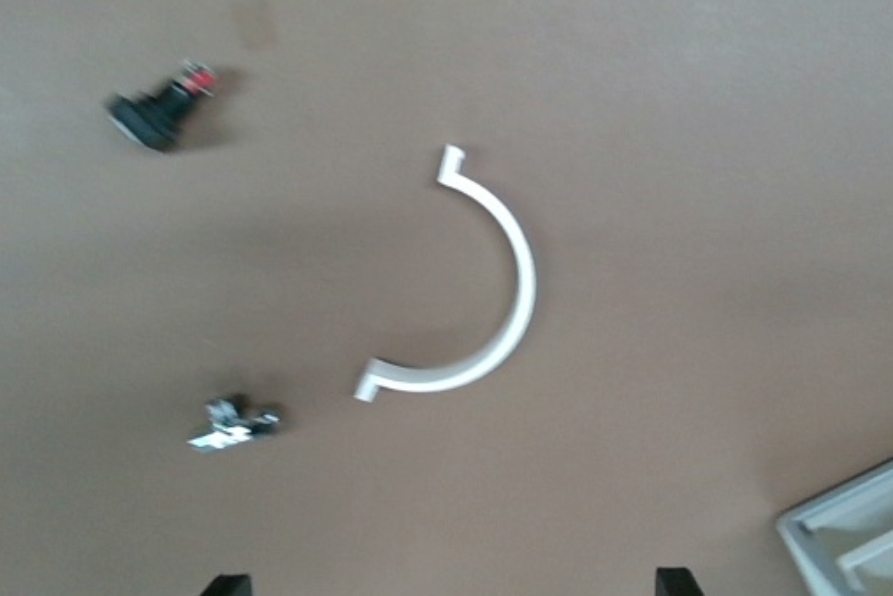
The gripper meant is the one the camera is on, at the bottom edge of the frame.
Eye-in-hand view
Q: how far left or right do the fingers have to go to be in line with the white curved strip
(Unit: inches)
A: Left: 3.1 in
